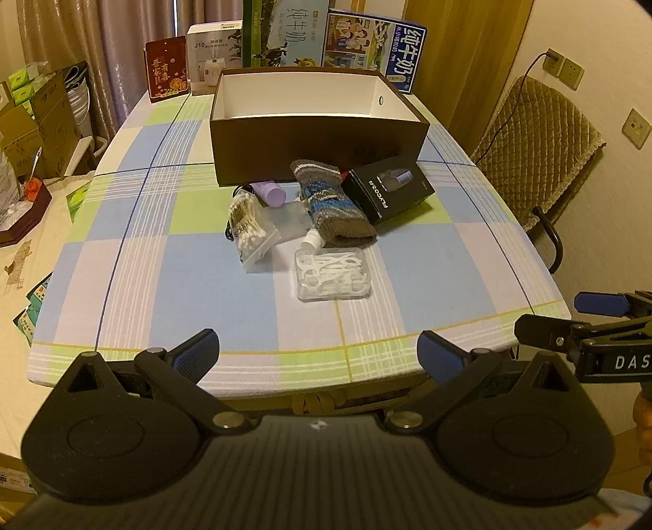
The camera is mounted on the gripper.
1. Give the depth of point [574, 207] relative to the camera.
~74.8 cm
2. Between point [113, 55] and the small bottle seen at [312, 241], which is at greater depth?
Point [113, 55]
3. Given point [186, 281] and point [567, 168], return the one farther from the camera.
Point [567, 168]
4. Could you estimate how far point [494, 92] is from the camera?
~91.6 cm
5. I'd like the distance from the camera to point [386, 126].
~42.6 cm
